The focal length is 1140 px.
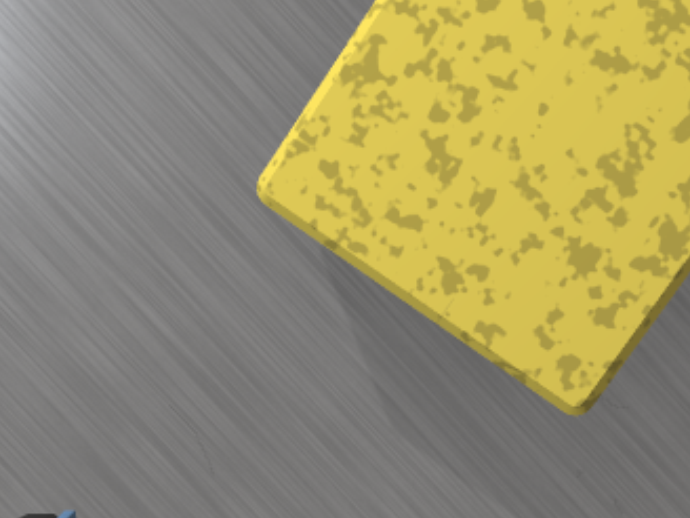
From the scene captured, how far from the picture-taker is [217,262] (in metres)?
0.226

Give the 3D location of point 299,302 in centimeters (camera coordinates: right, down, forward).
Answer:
(-0.9, 0.8, 22.4)

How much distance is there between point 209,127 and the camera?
0.224 metres

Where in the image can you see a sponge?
(583,100)

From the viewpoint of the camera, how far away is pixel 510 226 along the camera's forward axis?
187 mm

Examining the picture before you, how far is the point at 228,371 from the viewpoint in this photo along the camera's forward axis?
0.750ft

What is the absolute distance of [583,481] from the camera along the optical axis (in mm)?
218

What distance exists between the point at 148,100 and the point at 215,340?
48 mm

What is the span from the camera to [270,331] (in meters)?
0.226

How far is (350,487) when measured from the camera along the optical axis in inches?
8.92

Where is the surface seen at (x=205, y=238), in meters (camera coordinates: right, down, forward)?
(-0.027, -0.004, 0.226)

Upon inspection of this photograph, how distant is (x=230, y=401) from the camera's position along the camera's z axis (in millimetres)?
229
